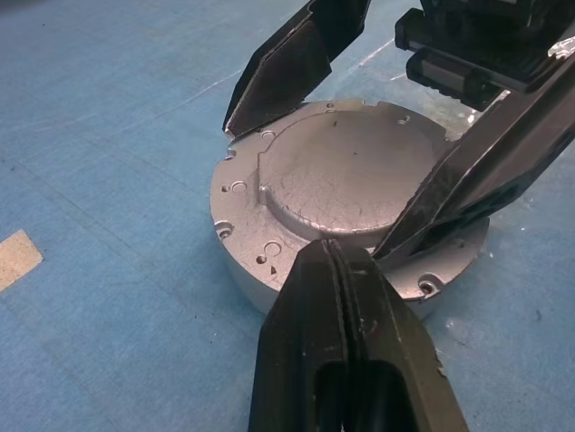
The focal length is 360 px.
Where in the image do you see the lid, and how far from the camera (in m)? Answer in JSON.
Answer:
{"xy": [345, 174], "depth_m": 0.113}

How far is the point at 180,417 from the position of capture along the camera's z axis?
0.112 m

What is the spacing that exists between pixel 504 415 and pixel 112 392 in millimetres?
126

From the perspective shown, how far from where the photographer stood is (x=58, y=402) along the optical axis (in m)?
0.116

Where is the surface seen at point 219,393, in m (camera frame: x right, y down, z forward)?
(-0.022, 0.058, 0.116)

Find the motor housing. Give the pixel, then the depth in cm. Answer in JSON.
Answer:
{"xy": [260, 279], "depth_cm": 10.2}

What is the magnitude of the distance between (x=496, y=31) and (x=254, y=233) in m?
0.095

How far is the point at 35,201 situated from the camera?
0.174 meters

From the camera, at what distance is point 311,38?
0.128 metres

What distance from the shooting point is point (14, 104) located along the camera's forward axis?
0.751 feet

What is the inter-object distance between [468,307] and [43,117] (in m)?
0.254

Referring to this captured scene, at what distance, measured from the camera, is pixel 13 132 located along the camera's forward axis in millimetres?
210

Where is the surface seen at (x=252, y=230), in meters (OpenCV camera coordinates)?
(-0.011, 0.004, 0.112)

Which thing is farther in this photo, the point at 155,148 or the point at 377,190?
the point at 155,148

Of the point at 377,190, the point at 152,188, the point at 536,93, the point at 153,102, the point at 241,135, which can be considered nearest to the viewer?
the point at 536,93

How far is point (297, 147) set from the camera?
12.2 centimetres

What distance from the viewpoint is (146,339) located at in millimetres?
128

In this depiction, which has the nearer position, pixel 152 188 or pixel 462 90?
pixel 462 90

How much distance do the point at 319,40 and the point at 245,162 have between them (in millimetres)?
52
